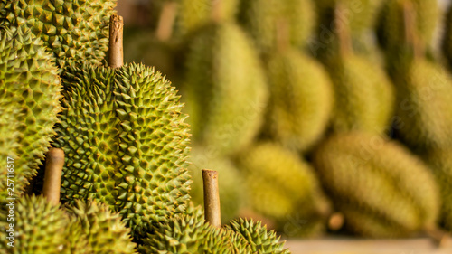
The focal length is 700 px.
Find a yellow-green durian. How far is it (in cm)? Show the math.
Pixel: (377, 185)
Endpoints: (319, 146), (435, 224)
Size in the image = √((435 − 319)² + (224 − 146)²) = 140 px
Real size ≈ 28.6 cm
Depth = focal length × real size ÷ size in the image = 700 × 28.6 ÷ 140 = 143.0 cm
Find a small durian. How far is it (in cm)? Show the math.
Pixel: (223, 89)
Endpoints: (220, 23), (227, 155)
Size in the image = √((227 − 220)² + (155 − 23)²) = 132 px
Real size ≈ 24.5 cm
Depth = focal length × real size ÷ size in the image = 700 × 24.5 ÷ 132 = 129.9 cm
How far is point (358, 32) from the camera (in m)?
1.649
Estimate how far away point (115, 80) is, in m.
0.658
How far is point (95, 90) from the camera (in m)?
0.653
